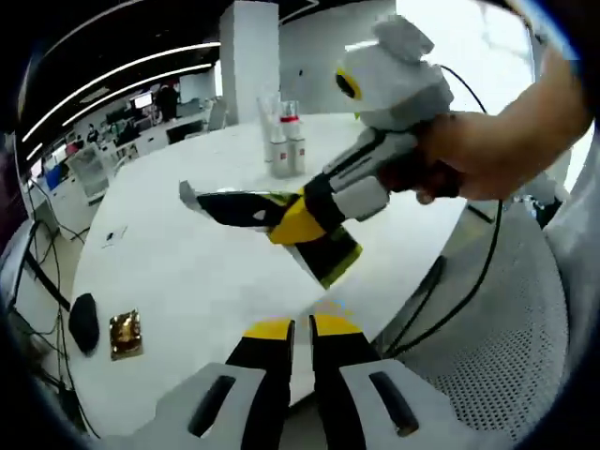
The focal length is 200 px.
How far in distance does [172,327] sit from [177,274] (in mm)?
79

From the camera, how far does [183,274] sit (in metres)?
0.222

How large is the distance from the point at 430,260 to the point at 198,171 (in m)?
0.579

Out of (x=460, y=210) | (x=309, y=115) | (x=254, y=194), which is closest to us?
(x=254, y=194)

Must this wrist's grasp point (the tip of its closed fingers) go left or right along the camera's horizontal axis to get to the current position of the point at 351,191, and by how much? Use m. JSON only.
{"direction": "right", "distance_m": 0.030}

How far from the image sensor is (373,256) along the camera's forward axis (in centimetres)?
25.4

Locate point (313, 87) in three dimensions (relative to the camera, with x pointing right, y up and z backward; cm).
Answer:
(16.5, 217.7, -260.0)

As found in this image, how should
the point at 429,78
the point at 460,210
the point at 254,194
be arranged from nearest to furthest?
the point at 429,78 → the point at 254,194 → the point at 460,210

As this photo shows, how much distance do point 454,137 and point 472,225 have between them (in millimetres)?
2000

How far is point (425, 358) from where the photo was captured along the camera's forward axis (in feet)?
2.132

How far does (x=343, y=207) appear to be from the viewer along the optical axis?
0.119m

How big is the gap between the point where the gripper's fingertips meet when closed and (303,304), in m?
0.083

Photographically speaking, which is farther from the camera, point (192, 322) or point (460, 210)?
point (460, 210)

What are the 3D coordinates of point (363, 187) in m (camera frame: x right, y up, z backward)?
(0.034, 0.022, -0.108)

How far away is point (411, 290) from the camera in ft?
0.682

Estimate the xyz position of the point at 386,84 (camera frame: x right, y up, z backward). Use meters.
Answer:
(0.046, 0.077, -0.081)

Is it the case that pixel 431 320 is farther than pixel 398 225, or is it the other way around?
pixel 431 320

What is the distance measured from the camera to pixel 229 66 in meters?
2.020

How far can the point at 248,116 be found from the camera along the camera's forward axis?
8.219ft

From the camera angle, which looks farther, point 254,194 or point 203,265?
point 203,265

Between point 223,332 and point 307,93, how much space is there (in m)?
3.404

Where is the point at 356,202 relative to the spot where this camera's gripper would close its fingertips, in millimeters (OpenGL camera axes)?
(34, 64, 10)

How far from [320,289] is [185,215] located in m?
0.279

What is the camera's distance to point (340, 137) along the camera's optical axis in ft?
2.411

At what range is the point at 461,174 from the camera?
12.0cm

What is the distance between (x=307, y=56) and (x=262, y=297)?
3.530m

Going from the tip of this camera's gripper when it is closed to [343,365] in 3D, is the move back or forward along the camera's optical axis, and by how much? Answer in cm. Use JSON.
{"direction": "back", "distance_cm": 6.1}
